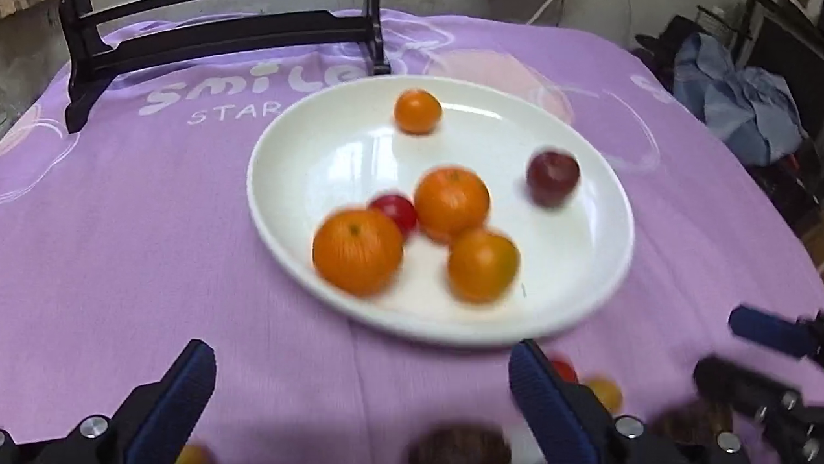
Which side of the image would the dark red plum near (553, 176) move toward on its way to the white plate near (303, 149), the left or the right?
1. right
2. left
2
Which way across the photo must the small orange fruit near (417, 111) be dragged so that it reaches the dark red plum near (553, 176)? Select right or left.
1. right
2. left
1
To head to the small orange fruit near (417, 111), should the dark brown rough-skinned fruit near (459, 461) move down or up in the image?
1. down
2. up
2
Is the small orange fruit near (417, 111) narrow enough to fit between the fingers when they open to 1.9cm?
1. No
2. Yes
1
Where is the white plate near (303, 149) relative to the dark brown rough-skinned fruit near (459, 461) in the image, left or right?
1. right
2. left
2
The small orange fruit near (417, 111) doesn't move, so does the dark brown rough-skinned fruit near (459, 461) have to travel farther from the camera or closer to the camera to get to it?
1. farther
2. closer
1
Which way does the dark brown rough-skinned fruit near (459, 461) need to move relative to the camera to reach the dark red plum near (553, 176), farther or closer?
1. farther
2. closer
1
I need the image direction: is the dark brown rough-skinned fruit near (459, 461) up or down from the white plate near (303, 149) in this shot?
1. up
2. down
2
